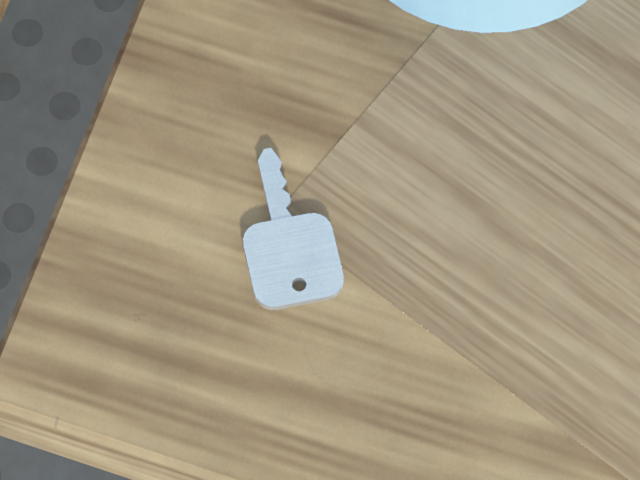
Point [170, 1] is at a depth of 27.8 inches.
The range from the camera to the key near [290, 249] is 26.6 inches.
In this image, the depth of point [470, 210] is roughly 26.9 inches.
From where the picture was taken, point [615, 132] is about 27.3 inches away.
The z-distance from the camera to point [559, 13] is 27.7 inches.
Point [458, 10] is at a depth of 27.3 inches.
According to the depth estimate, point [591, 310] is 26.6 inches from the camera.
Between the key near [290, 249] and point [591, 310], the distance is 3.3 inches.
